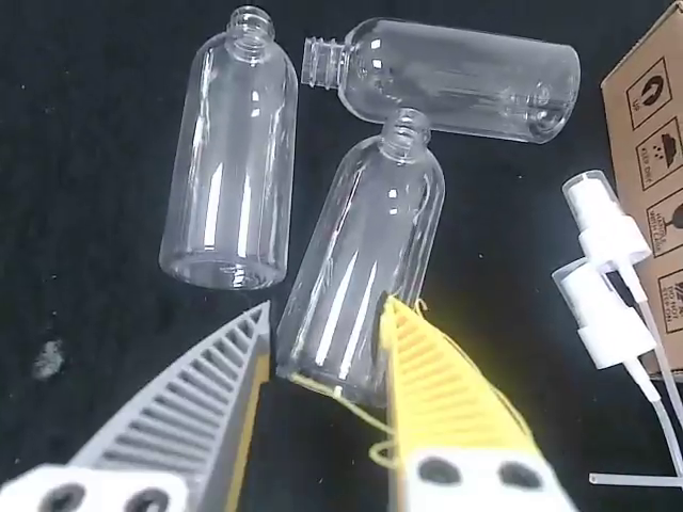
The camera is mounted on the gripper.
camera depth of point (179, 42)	22.4 centimeters.
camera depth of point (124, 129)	20.2 centimeters.
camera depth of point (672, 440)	17.6 centimeters.
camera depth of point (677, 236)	19.1 centimeters.
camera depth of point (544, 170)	22.7 centimeters.
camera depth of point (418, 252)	17.4 centimeters.
